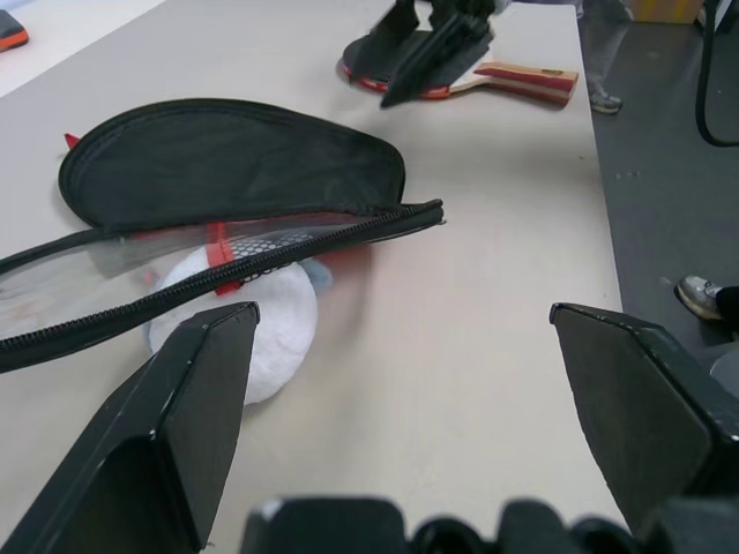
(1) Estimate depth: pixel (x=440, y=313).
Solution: The estimated depth of pixel (x=440, y=313) from the camera is 0.263 metres.
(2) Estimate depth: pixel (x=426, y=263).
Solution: The estimated depth of pixel (x=426, y=263) from the camera is 0.289 metres.
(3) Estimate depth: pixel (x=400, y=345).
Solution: The estimated depth of pixel (x=400, y=345) from the camera is 0.248 metres.
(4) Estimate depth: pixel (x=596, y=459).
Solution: The estimated depth of pixel (x=596, y=459) from the camera is 0.084 metres.
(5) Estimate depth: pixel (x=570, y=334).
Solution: The estimated depth of pixel (x=570, y=334) from the camera is 0.098 metres.
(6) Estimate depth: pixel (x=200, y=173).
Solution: The estimated depth of pixel (x=200, y=173) from the camera is 0.352 metres.
